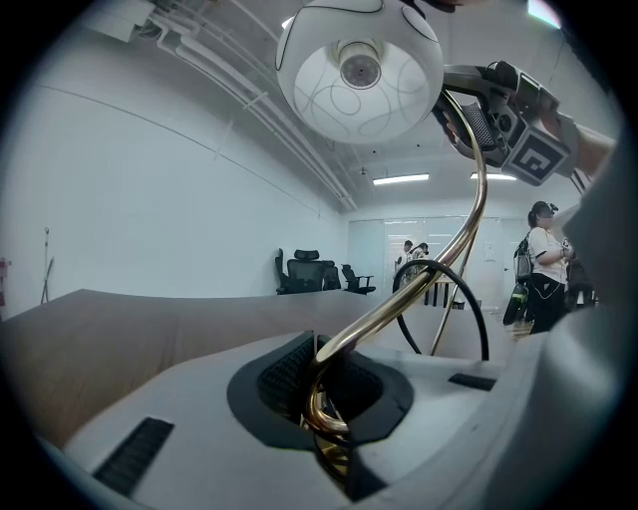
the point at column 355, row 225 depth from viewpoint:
424.9cm.
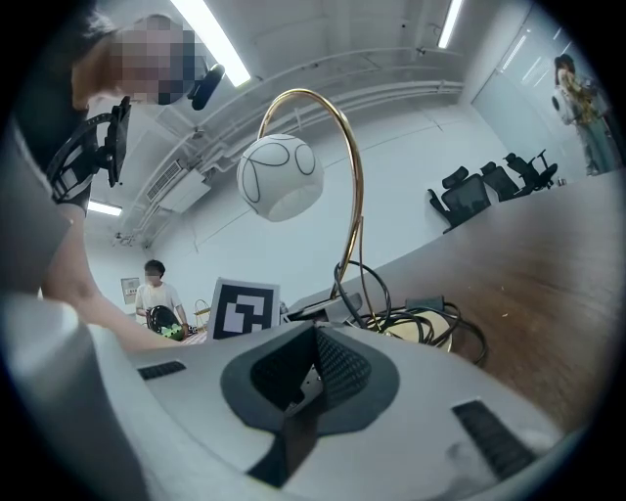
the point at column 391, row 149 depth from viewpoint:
182.2cm.
